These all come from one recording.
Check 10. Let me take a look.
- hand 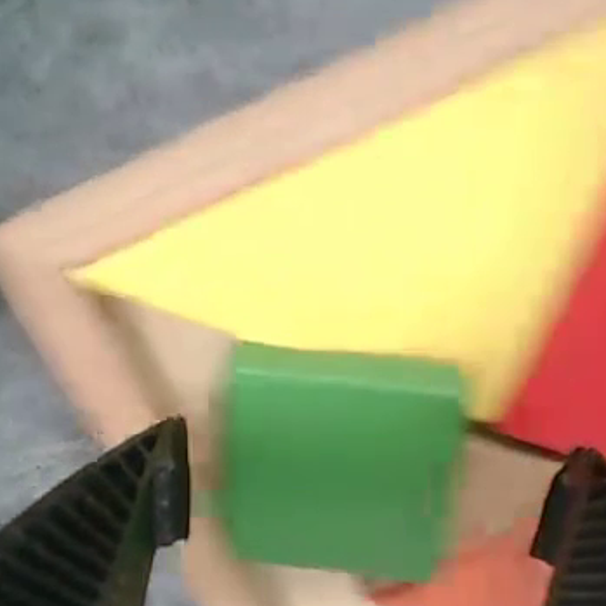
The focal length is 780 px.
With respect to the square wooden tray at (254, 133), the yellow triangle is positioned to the right in the frame.
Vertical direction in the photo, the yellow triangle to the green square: down.
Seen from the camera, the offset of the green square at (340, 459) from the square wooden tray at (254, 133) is 1.3 cm to the right, 4.8 cm down and 0.9 cm forward.
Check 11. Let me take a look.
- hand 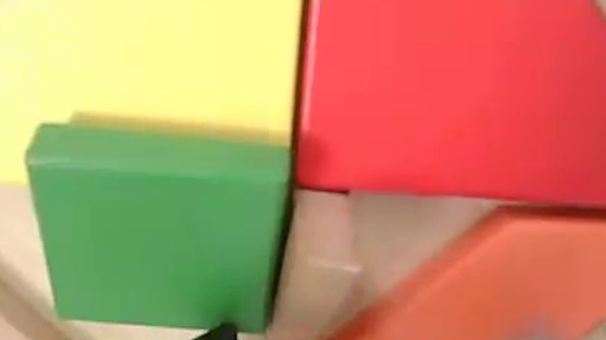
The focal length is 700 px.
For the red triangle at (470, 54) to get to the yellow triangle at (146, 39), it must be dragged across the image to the left.
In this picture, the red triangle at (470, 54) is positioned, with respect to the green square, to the right.
